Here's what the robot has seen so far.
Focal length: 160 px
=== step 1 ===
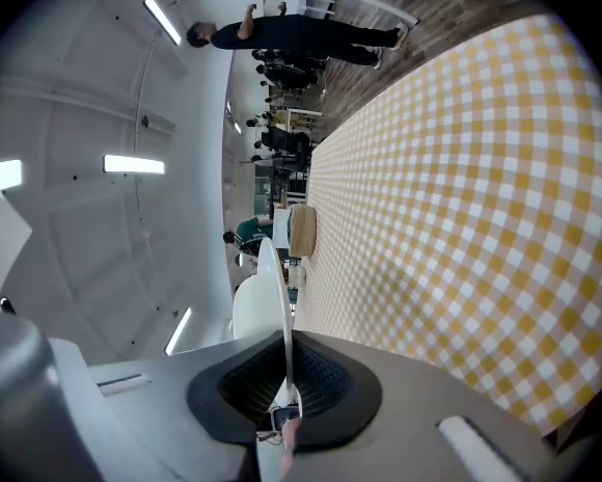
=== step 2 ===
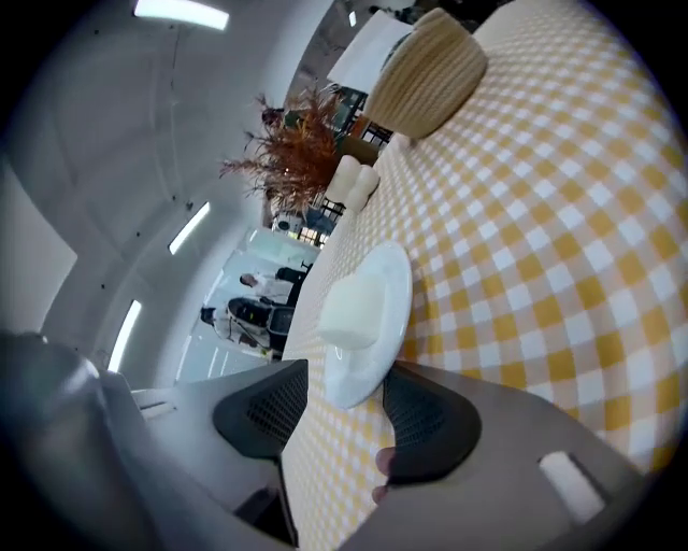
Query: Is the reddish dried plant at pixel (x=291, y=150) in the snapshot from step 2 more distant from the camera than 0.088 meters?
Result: Yes
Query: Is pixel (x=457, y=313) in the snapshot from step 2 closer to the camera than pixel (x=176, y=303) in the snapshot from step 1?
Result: Yes
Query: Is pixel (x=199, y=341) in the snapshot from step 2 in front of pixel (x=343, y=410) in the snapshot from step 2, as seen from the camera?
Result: No
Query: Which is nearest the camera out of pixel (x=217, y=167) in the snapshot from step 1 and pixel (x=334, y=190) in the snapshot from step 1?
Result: Pixel (x=334, y=190) in the snapshot from step 1
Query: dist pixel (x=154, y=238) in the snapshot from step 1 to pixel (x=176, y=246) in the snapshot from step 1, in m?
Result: ~0.71 meters
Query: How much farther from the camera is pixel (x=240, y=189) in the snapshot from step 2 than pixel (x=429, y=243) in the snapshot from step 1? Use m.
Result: 2.98 meters
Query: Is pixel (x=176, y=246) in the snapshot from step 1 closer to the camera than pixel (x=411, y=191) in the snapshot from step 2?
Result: No
